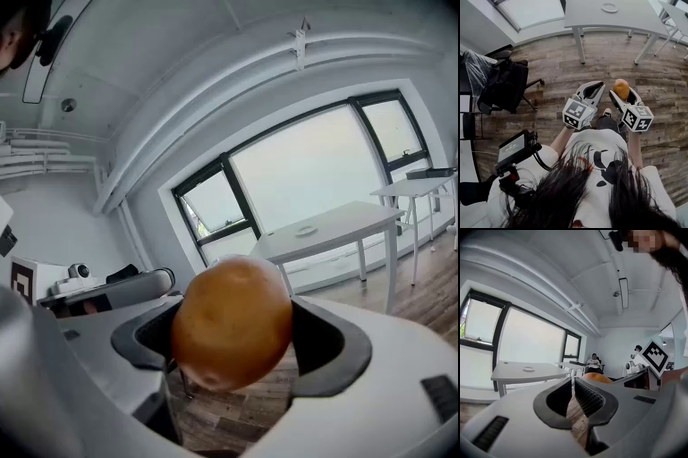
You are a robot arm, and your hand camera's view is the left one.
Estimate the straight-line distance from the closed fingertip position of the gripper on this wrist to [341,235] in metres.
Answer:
0.646

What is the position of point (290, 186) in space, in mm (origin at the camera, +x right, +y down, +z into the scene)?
(670, -468, 1363)

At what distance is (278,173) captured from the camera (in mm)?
1377

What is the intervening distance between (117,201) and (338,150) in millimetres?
2841

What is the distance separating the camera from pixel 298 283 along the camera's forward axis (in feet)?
4.345

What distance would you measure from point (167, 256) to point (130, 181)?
1.118 m

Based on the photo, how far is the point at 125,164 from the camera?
3.615 feet

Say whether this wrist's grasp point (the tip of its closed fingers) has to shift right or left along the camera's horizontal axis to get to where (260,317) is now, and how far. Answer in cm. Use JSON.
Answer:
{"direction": "right", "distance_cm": 2.1}

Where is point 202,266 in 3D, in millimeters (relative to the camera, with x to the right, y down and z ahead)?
(-382, 548, 1892)

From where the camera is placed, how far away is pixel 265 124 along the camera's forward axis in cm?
112.7

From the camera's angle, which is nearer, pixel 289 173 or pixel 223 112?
pixel 223 112

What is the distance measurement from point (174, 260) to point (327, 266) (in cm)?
195.5

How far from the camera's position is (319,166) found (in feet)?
3.895

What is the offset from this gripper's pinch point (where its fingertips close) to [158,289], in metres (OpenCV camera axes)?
(-0.063, 0.002, 0.004)

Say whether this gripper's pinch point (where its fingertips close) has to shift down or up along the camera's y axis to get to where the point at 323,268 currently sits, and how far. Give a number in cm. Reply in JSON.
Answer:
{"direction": "down", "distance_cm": 39.7}

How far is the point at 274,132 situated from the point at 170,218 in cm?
161.6

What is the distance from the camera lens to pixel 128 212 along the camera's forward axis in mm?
1747

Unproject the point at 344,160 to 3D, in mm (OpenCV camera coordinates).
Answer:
(1219, -730, 1063)

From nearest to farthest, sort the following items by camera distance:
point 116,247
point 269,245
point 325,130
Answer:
point 269,245 → point 325,130 → point 116,247

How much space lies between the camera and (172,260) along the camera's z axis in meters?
1.846

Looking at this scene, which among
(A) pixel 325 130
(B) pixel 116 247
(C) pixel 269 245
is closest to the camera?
(C) pixel 269 245

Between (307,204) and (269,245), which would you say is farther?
(307,204)

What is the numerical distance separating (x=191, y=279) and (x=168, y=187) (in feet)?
4.311

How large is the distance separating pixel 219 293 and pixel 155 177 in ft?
6.393

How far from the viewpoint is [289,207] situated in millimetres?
1422

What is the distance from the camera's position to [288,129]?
1204 millimetres

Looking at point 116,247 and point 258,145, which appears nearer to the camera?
point 258,145
